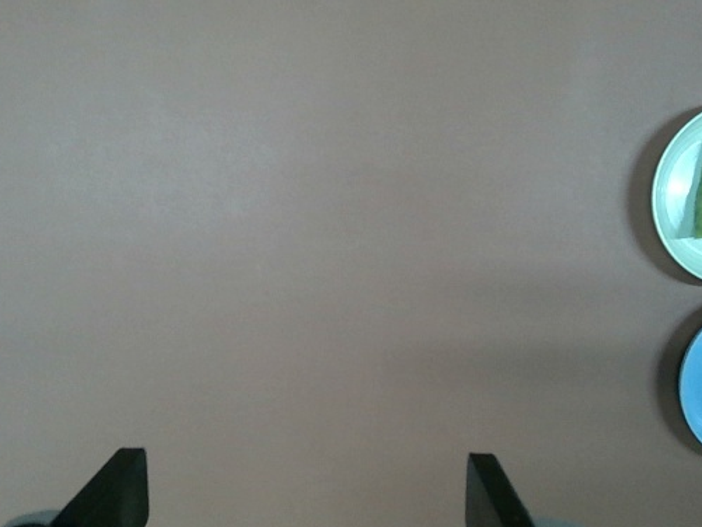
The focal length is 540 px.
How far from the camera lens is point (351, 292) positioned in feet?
1.984

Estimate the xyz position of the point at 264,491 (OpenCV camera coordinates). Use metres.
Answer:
(-0.101, 0.265, 0.623)

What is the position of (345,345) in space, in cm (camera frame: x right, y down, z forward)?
(-0.7, 9.2, 60.9)

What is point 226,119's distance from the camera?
59.0cm

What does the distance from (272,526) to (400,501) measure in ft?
0.499

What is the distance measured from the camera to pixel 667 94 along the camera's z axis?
1.934 ft

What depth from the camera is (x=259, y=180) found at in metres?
0.595

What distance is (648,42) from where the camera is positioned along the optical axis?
0.585 meters

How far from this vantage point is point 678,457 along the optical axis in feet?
2.037

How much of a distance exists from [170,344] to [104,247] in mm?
131

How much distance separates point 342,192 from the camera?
59.6 centimetres

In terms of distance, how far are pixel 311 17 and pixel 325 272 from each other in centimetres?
27.4

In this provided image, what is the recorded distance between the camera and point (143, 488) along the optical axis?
147mm

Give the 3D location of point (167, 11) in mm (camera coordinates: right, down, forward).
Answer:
(-198, -270, 582)

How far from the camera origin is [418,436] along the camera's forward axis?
618mm

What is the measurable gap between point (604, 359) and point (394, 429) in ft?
0.820

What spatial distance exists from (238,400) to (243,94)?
0.340 metres

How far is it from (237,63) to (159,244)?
21.5cm
